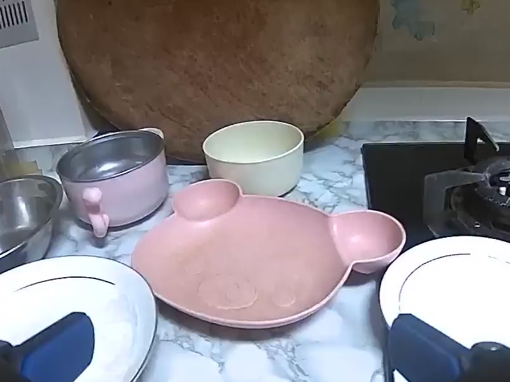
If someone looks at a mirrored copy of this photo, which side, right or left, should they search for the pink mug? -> right
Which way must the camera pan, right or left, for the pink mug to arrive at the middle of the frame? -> left
